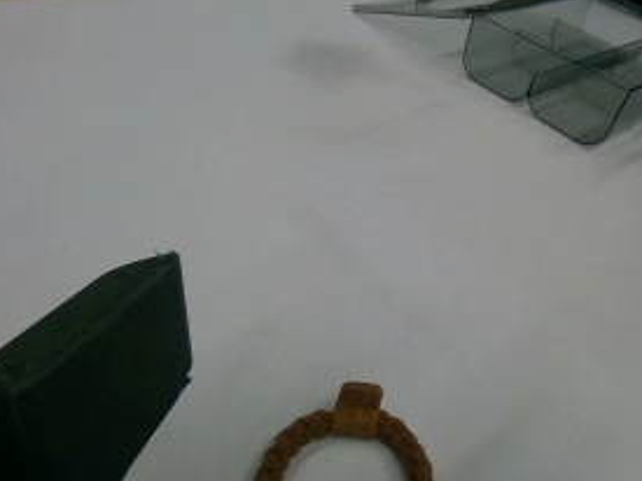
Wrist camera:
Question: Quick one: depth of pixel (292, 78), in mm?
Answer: 338 mm.

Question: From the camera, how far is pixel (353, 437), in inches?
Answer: Approximately 6.6 in.

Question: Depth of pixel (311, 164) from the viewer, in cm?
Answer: Close to 27.2 cm.

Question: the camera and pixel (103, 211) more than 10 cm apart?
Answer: yep

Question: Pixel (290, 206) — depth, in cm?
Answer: 24.8 cm, roughly.

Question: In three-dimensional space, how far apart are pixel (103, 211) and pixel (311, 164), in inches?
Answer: Roughly 4.0 in in a straight line.

